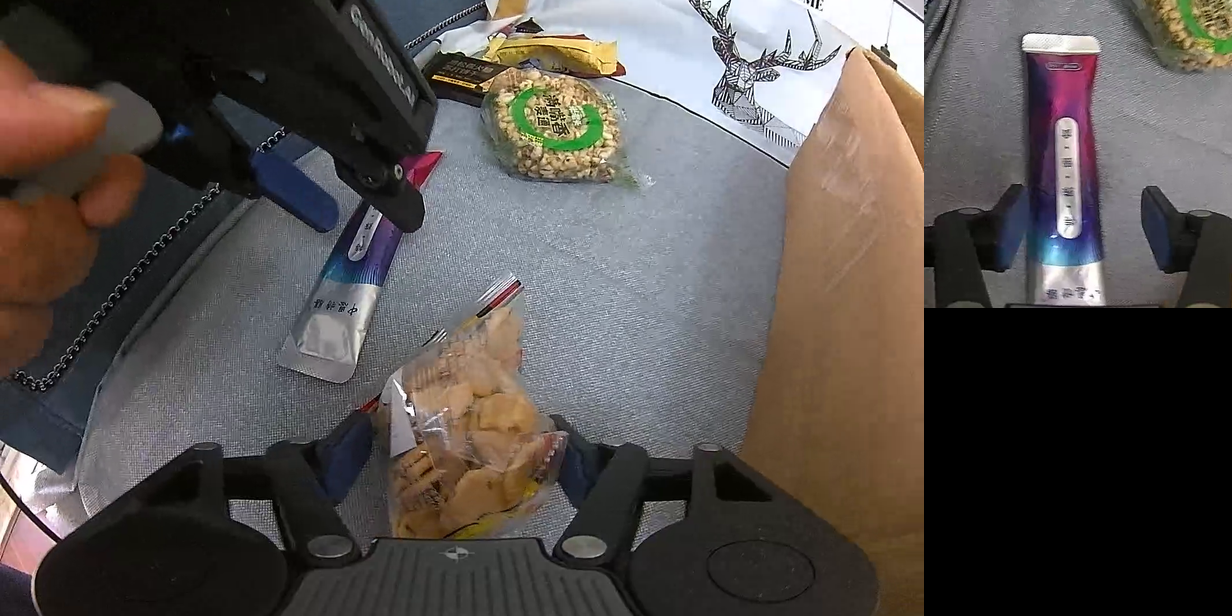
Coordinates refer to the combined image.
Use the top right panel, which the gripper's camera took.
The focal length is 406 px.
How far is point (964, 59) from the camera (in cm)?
20.0
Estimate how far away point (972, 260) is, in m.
0.07
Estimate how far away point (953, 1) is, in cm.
21.0
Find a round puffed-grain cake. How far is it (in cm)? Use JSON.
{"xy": [1199, 3], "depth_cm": 21.3}
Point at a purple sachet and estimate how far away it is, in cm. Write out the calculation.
Position in the image: (1064, 163)
Endpoints: (1029, 170), (1096, 168)
Size in the image = √((1096 - 1029)² + (170 - 168)²) = 67 px
True size ≈ 3.2 cm
Distance = focal length · true size / size in the image = 406 · 3.2 / 67 = 19.4 cm
